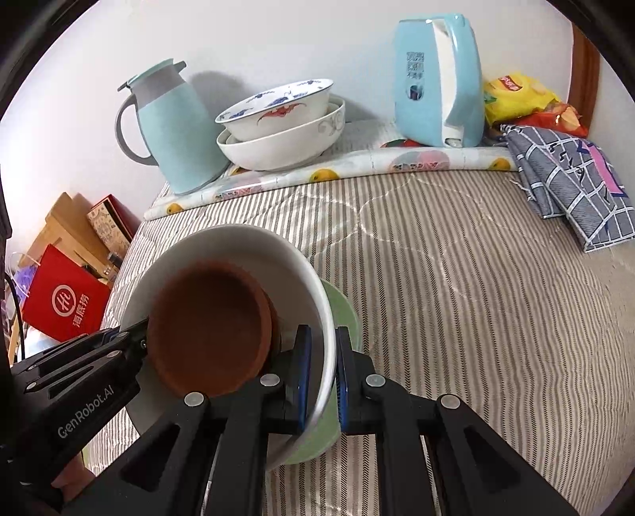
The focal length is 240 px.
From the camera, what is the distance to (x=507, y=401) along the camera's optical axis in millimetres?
131

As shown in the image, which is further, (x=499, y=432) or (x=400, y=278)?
(x=400, y=278)

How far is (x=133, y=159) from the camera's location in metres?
0.286

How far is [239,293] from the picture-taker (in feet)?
0.391

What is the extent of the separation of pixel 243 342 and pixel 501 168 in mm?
363

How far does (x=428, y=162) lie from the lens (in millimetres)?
263

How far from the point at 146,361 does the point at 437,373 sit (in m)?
0.199

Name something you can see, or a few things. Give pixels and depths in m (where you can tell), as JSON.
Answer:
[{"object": "light blue jug", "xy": [174, 127], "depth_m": 0.278}, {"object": "checked cloth", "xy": [572, 183]}, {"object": "blue kettle", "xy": [436, 79], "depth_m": 0.212}, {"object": "brown bowl", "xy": [210, 325], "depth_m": 0.121}, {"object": "pale green plate", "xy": [345, 310], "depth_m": 0.167}]

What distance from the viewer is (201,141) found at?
0.324 m

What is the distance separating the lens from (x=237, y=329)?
0.118 metres

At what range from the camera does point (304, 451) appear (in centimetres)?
12.2

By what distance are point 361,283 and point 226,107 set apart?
42.5 cm

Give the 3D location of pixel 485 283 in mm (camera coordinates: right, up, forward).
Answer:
(151, -12, 190)

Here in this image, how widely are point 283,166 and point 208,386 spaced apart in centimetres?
27.6

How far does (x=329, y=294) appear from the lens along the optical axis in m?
0.173

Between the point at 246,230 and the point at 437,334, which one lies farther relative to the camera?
the point at 437,334

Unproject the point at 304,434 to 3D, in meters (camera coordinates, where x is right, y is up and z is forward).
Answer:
(-0.006, -0.057, 0.071)

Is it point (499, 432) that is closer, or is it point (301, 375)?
point (301, 375)
